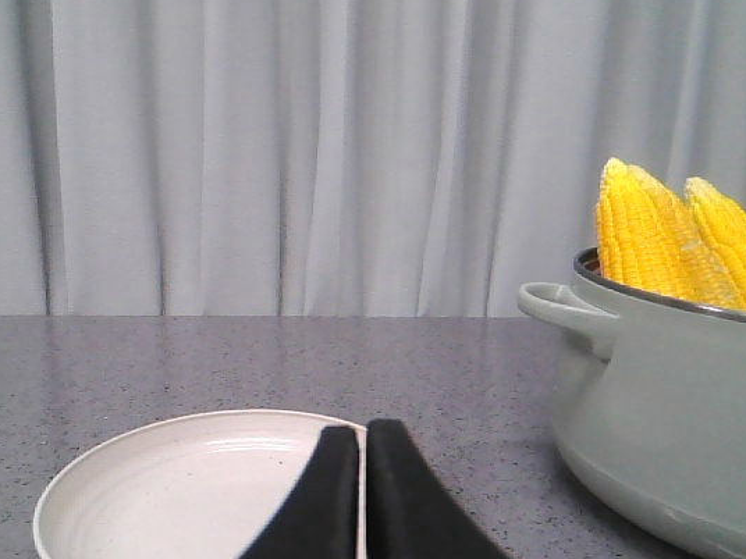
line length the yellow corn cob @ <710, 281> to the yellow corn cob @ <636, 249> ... 54 mm.
